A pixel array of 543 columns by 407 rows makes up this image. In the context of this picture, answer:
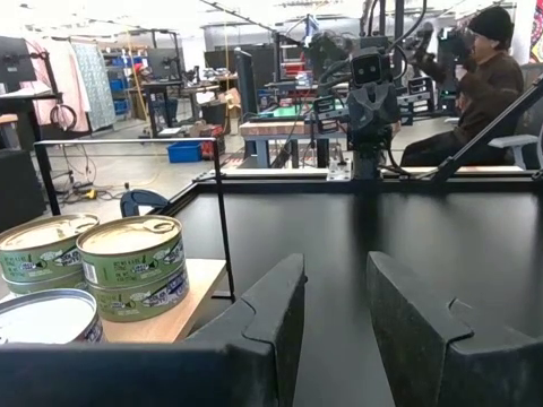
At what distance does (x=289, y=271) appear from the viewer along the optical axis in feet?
0.290

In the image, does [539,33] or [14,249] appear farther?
[539,33]

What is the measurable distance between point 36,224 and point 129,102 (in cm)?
461.7

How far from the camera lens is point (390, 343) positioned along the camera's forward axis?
0.083 m

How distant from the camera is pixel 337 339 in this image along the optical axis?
33.6cm

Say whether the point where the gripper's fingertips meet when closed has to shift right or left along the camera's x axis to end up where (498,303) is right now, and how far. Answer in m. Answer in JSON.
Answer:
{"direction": "right", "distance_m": 0.213}

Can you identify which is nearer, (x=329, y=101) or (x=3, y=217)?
(x=329, y=101)

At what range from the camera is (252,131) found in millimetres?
1654

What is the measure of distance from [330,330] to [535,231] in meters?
0.371

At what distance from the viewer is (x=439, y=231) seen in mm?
528

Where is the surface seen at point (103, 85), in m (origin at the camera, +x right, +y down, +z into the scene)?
(-1.825, -1.296, 4.200)

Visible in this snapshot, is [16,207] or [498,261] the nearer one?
[498,261]

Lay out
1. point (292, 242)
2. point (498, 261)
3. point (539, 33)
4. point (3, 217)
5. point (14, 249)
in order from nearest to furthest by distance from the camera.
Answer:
point (14, 249) < point (498, 261) < point (292, 242) < point (539, 33) < point (3, 217)

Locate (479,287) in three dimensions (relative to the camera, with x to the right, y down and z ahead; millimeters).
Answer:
(231, 94, 385)

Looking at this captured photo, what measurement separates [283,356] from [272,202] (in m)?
0.643

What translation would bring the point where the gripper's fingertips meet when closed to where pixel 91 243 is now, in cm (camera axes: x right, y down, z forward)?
(-17.6, 1.5, 22.5)

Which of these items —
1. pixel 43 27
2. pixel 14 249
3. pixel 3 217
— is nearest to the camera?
pixel 14 249

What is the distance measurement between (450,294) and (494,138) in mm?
412

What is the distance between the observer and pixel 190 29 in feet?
13.797

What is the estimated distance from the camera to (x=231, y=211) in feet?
2.248

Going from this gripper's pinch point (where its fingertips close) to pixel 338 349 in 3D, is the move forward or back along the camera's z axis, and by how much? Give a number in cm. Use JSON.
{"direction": "forward", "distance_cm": 21.6}

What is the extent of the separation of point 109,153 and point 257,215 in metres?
4.710

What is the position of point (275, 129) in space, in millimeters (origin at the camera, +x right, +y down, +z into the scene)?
(22, -323, 1608)

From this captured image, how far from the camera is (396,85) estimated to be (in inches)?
23.11

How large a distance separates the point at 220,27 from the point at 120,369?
458.5cm

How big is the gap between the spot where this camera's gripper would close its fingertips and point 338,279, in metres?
0.336

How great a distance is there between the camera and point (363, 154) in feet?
2.359
